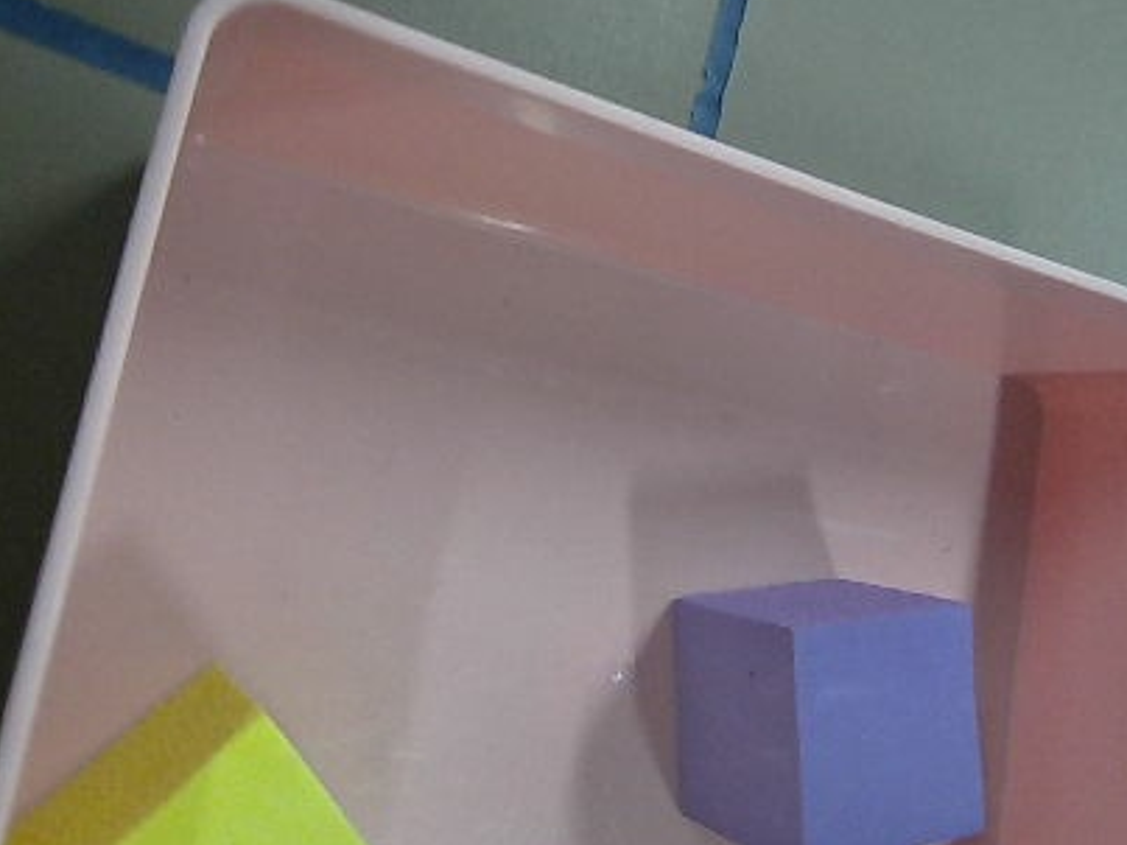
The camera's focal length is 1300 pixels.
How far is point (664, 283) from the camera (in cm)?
38.6
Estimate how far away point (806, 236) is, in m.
0.326
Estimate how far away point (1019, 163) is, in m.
0.471
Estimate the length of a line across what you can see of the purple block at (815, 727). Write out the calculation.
Actual span ≈ 8.7 cm
Edge pixels: (669, 736), (976, 718)
Apparent span = √((976 − 669)² + (736 − 718)²) = 308 px
